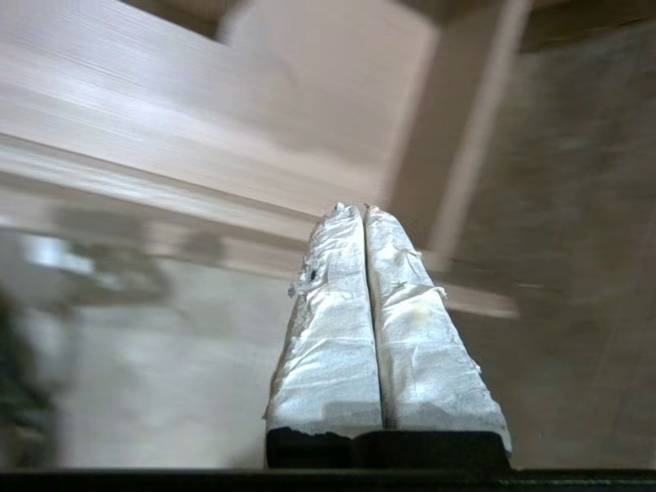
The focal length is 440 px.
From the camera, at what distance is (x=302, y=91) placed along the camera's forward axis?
489mm

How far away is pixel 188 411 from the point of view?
85.7cm

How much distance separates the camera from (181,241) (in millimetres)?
292

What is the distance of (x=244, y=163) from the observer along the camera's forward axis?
18.92 inches

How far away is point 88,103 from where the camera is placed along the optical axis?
40.7 centimetres

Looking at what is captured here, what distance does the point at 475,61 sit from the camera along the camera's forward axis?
46.0 cm

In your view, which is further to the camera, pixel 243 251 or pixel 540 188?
pixel 540 188

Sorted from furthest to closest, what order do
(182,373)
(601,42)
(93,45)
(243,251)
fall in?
(182,373), (601,42), (93,45), (243,251)

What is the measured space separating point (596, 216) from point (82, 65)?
50.8 centimetres

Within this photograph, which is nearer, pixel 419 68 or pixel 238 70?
pixel 238 70

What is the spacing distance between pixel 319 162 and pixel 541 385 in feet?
1.107

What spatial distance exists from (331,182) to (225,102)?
0.491ft

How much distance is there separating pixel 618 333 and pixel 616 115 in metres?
0.216

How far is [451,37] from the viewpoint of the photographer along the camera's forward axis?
50.0 cm

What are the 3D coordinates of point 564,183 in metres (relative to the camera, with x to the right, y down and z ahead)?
(0.255, -0.067, 0.476)

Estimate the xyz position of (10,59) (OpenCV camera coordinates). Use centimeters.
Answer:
(-27.2, -16.0, 37.5)

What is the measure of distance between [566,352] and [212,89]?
44.3cm

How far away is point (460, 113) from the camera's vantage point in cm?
46.3

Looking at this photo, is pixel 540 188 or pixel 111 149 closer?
pixel 111 149

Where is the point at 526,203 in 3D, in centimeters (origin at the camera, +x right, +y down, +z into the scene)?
(23.0, -4.8, 51.3)

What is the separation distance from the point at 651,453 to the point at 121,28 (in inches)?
23.24

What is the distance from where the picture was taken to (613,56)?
17.93 inches

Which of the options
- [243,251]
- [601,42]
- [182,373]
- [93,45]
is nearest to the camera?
[243,251]
